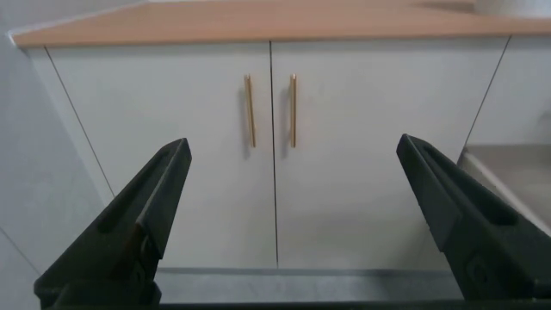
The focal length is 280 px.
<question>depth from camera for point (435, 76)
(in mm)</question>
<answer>approximately 494 mm</answer>
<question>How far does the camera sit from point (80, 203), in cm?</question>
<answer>approximately 61.5 cm</answer>
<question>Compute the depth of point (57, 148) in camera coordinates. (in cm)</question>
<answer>approximately 55.6 cm</answer>
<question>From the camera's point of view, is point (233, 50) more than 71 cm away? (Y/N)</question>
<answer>N</answer>
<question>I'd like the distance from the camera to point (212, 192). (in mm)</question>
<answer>approximately 664 mm</answer>
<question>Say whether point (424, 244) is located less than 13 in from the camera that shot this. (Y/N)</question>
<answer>N</answer>
